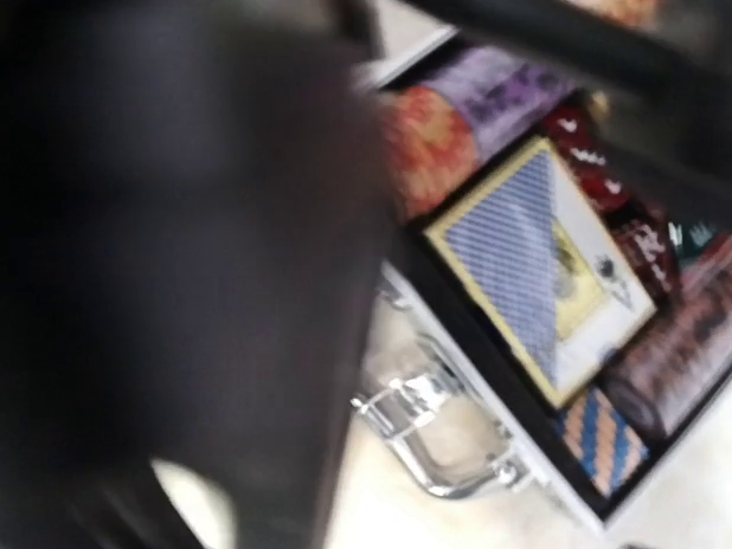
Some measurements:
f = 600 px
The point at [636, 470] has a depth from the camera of 23.6 cm.
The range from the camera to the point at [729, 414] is 29.2 cm.
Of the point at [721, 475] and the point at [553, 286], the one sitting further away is the point at [721, 475].
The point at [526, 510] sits 26.0 cm from the camera.
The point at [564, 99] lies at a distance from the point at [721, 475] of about 21.9 cm.
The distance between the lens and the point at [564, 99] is 23.9 cm.
